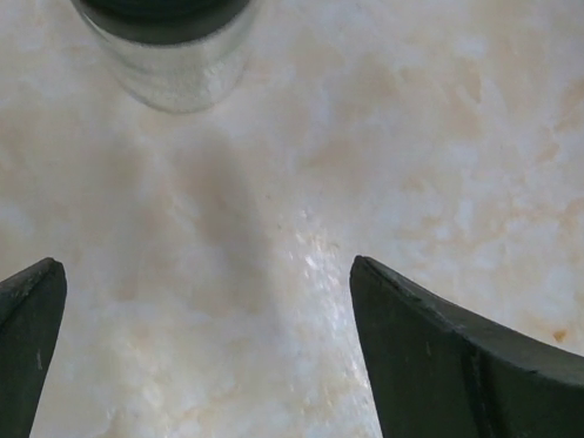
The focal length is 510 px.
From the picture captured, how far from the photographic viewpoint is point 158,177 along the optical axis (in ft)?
0.745

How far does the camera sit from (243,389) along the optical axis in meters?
0.233

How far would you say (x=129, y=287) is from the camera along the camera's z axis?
225mm

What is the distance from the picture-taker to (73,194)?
22.1 centimetres

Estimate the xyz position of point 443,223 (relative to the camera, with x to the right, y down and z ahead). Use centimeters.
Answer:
(6.9, 0.2, 24.8)

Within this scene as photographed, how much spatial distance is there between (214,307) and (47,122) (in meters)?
0.114

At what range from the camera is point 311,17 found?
0.239m

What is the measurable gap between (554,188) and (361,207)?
0.093 meters

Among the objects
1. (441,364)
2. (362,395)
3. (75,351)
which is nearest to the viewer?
(441,364)

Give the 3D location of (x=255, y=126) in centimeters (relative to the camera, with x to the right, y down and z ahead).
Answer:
(-1.8, -4.3, 23.5)

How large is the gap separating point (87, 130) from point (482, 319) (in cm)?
18.5

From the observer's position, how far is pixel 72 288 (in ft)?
0.724

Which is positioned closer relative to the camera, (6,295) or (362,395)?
(6,295)

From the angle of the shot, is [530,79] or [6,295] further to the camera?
[530,79]

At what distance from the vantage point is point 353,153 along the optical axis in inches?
9.52

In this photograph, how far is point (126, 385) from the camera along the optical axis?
0.736 feet

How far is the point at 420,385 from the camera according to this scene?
106mm

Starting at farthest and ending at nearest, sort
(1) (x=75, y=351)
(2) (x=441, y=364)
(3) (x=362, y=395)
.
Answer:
(3) (x=362, y=395), (1) (x=75, y=351), (2) (x=441, y=364)

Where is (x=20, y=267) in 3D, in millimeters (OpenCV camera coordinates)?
(-123, 22, 217)

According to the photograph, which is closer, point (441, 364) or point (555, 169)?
point (441, 364)

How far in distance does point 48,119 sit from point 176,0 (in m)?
0.124

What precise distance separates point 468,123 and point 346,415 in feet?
0.482

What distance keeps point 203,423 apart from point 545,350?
0.176m
